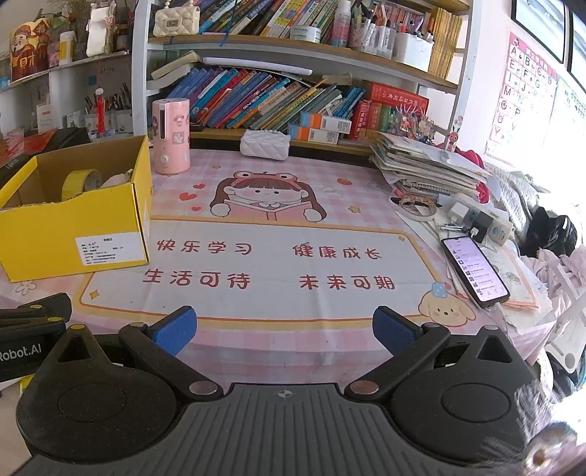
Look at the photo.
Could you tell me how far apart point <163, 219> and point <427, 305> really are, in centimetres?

About 42.1 cm.

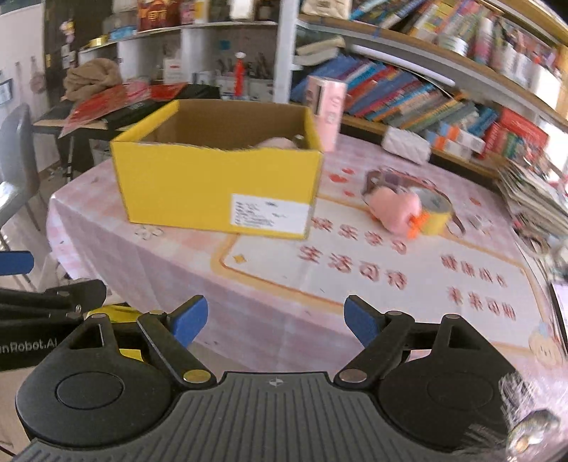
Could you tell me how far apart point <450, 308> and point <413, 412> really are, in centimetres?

About 29.3 cm.

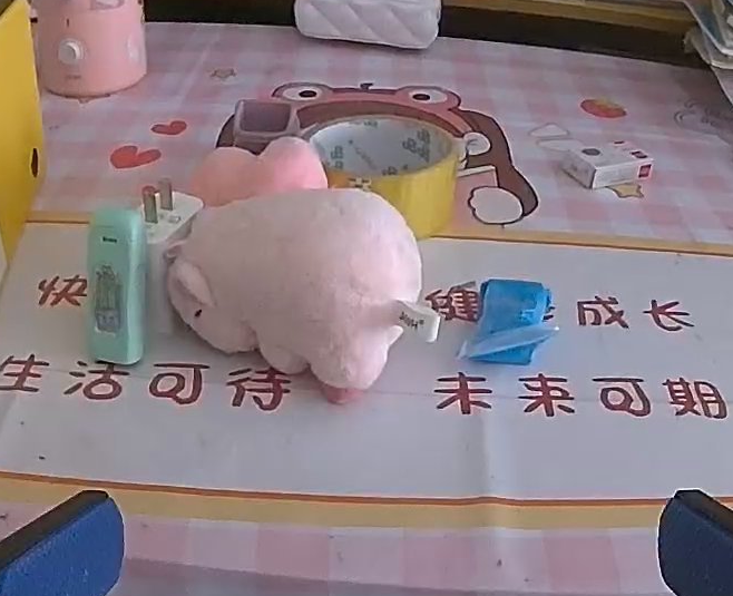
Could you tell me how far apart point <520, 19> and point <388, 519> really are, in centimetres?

About 60.3 cm.

